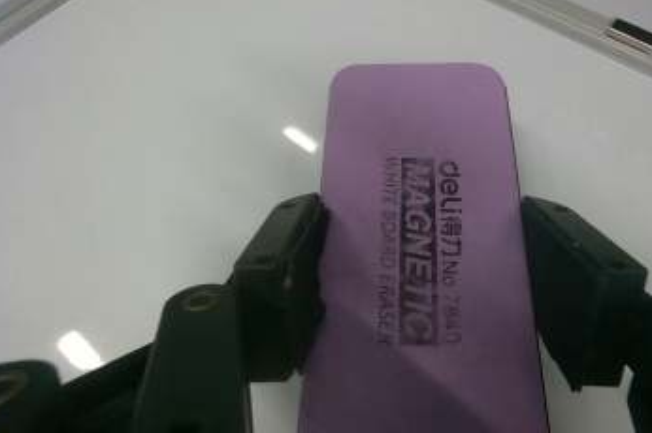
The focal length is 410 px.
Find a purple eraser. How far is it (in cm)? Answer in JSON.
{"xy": [424, 362], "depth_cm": 7.7}
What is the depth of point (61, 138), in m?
0.14
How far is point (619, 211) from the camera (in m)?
0.13
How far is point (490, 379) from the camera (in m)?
0.07
